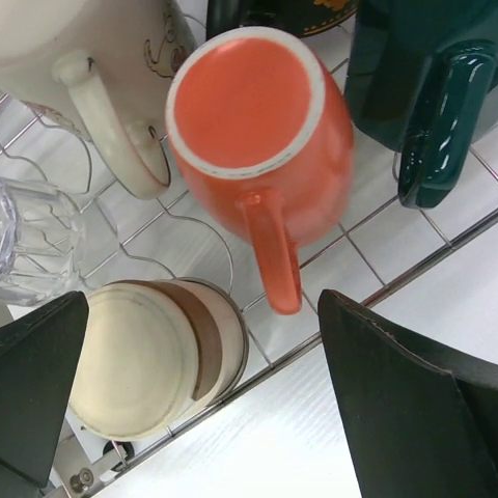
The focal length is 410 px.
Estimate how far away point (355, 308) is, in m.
0.12
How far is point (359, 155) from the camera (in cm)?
27.1
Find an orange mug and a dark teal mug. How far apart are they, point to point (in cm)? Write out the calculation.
Orange mug: at (258, 123), depth ≈ 13.9 cm
Dark teal mug: at (436, 70), depth ≈ 14.8 cm
Offset across the image ≈ 7.1 cm
Depth offset = 14.8 - 13.9 = 0.9 cm
Total distance = √(offset across the image² + depth offset²) = √(7.1² + 0.9²) = 7.2 cm
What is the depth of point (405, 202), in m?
0.19
